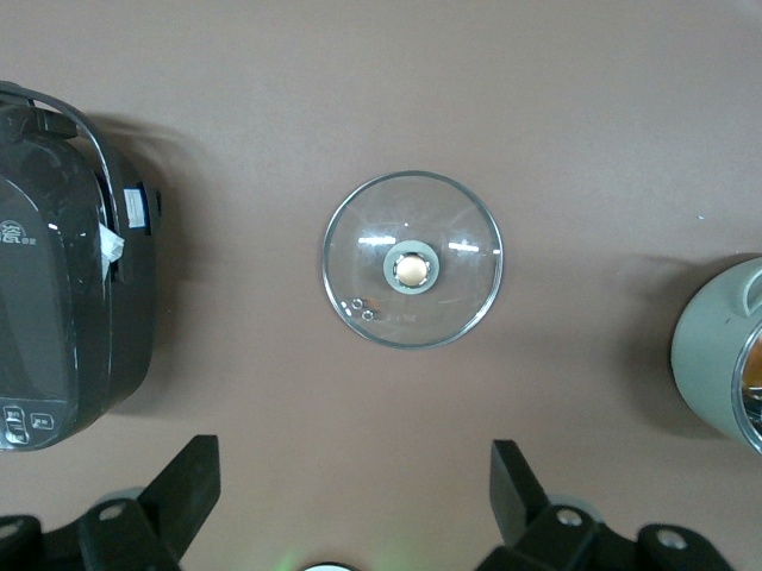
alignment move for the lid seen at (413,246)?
1.8 inches to the right and 3.2 inches up.
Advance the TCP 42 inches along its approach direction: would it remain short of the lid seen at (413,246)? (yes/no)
No.
